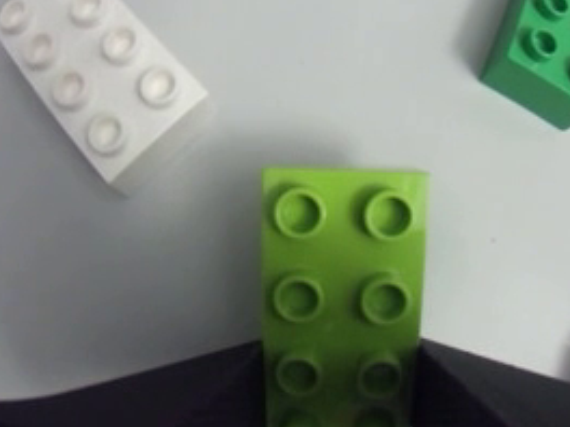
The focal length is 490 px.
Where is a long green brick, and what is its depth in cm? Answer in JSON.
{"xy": [344, 221], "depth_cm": 9.3}
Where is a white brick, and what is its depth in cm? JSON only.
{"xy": [128, 102], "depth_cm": 10.3}
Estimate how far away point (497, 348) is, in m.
0.129
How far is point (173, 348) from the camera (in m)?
0.116
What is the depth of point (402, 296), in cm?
9.4
